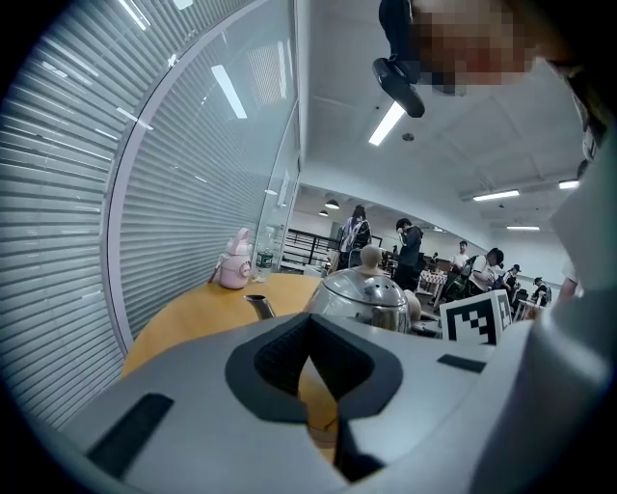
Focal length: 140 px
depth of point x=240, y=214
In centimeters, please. 86.4
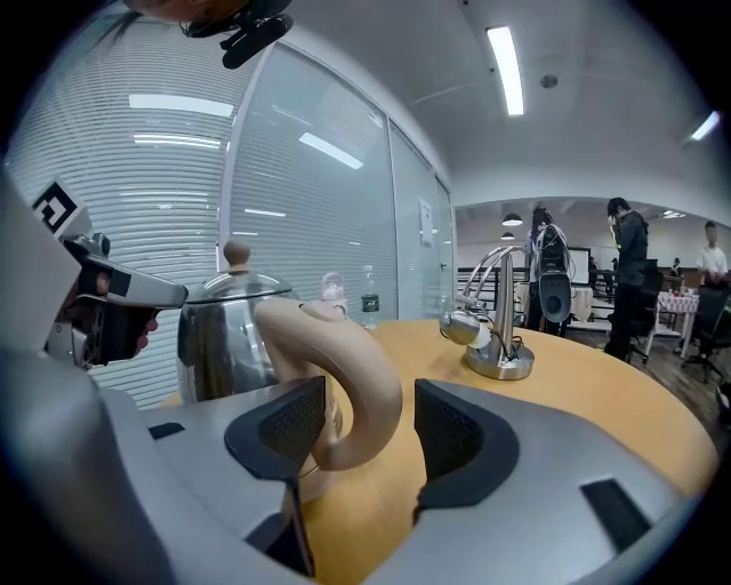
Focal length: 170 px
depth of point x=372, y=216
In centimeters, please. 105.5
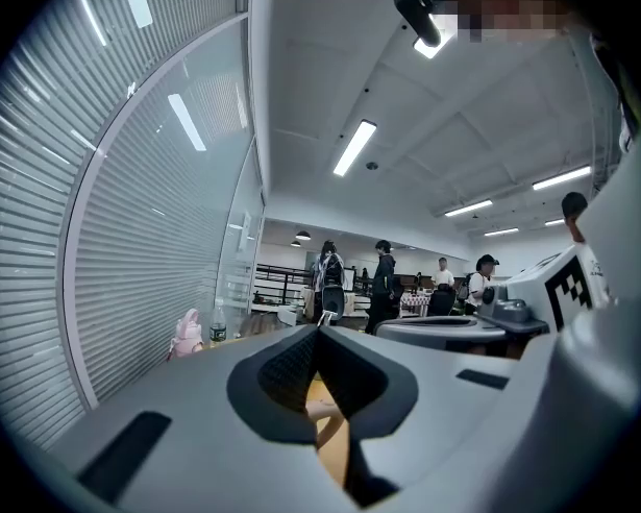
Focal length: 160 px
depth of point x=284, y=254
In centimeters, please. 528.2
